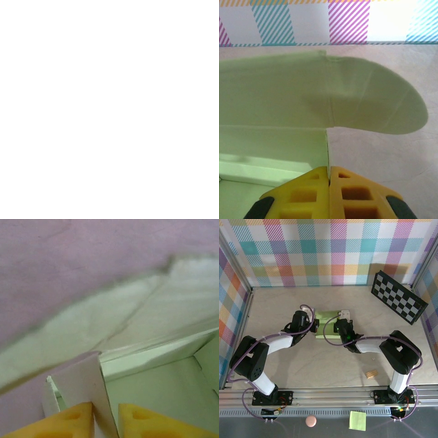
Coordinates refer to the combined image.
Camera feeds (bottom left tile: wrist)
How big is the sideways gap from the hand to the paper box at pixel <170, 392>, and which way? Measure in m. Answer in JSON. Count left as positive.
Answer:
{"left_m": -0.055}
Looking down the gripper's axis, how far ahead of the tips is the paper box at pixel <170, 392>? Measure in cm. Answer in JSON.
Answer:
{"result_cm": 9.2}
